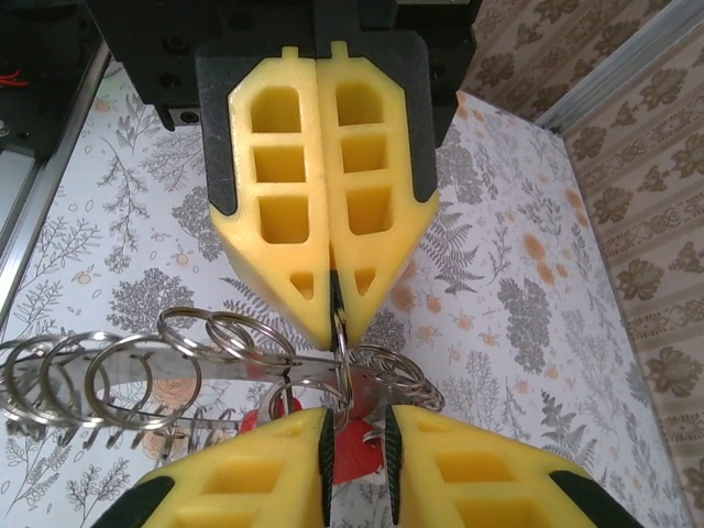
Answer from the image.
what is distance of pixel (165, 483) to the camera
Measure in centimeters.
I'd say 6.4 cm.
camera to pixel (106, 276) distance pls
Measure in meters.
0.325 m or so.
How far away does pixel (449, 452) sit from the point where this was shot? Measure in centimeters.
Close to 7.1 cm.
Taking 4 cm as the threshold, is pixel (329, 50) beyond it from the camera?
Yes
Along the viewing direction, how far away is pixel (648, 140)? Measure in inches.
Estimated at 27.2 in.
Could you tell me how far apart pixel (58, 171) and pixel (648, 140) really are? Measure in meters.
roughly 0.806 m
